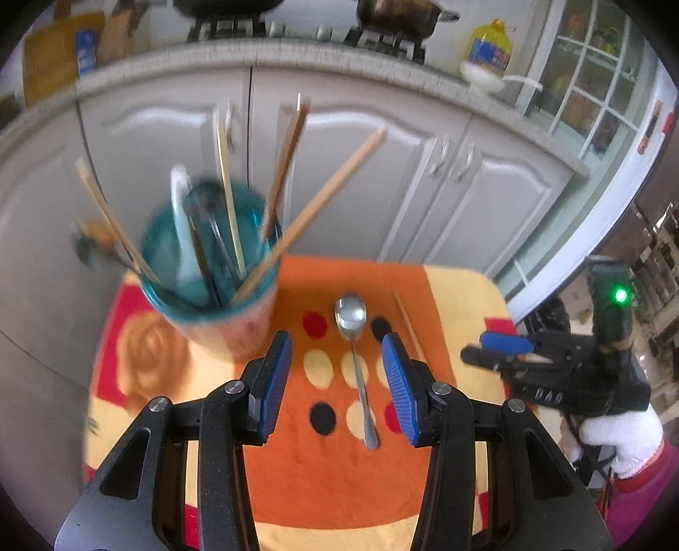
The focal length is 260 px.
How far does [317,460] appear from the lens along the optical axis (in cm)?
20.6

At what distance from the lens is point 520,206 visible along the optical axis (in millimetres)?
620

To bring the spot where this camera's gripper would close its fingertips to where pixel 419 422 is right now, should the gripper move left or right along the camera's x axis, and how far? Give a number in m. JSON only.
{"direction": "right", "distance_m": 0.024}

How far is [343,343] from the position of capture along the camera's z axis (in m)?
0.29

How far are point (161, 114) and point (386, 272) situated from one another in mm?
539

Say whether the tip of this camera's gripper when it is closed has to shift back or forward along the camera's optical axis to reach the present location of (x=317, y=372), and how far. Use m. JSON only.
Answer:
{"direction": "forward", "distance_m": 0.134}

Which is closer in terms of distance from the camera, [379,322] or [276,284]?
[276,284]

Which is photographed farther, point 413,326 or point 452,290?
point 452,290

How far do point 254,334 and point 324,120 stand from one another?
0.42 meters

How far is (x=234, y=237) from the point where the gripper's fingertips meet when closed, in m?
0.15

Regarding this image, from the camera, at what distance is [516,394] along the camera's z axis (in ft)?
0.44

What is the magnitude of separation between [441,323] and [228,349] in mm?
267

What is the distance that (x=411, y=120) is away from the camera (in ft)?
1.44

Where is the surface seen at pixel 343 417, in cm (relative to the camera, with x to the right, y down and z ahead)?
(0.8, 14.2, 23.9)

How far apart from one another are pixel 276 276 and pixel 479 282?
353 millimetres

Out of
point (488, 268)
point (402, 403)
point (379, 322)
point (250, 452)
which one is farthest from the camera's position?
point (488, 268)

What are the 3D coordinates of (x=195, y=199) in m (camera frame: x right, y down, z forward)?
(-0.118, -0.065, 0.190)

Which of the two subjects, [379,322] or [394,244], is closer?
[379,322]

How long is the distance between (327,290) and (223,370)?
16.0cm

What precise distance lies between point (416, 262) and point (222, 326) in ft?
2.38

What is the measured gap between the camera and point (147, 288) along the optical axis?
0.16m

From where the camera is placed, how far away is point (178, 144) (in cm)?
43.4

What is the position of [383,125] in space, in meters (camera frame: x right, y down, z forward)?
(0.095, -0.303, 0.453)

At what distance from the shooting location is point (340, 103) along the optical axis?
0.41 metres

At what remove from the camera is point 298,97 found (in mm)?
397

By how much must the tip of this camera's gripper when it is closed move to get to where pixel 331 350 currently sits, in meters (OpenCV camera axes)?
(-0.004, 0.046, 0.152)

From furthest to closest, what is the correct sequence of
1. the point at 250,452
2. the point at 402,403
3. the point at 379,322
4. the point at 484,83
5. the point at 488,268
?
the point at 488,268
the point at 484,83
the point at 379,322
the point at 250,452
the point at 402,403
